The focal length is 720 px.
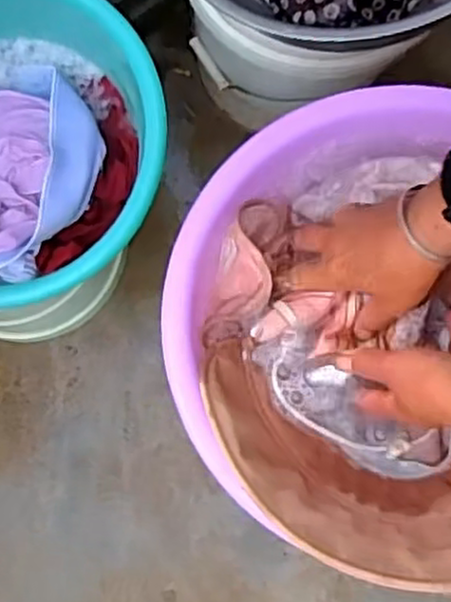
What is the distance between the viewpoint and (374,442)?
1.823 ft

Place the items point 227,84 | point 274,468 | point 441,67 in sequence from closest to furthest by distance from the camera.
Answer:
point 274,468, point 227,84, point 441,67

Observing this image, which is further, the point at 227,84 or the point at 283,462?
the point at 227,84

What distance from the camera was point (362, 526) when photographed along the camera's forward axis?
48.7cm

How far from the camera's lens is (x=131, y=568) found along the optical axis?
3.334 feet

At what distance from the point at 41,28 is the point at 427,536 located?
631mm

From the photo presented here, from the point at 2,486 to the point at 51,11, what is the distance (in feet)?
2.134

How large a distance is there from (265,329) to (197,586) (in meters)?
0.616

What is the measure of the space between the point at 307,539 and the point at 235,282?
0.639 feet

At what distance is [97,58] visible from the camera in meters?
0.787

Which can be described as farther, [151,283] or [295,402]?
[151,283]

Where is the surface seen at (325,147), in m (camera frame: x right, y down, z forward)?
(0.076, -0.119, 0.573)

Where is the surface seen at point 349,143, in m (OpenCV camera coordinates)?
(0.095, -0.122, 0.574)

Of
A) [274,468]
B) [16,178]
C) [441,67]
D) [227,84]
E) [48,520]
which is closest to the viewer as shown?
[274,468]

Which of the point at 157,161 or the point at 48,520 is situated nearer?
the point at 157,161

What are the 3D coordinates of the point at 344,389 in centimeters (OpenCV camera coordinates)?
(8.7, 6.6, 55.4)

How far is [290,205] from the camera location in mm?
583

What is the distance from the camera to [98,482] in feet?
3.410

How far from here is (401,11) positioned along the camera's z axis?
2.330ft

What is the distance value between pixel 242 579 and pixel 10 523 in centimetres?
34.1

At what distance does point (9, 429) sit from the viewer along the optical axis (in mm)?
1033

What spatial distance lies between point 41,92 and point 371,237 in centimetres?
46.7

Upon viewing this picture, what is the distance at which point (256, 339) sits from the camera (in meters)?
0.551
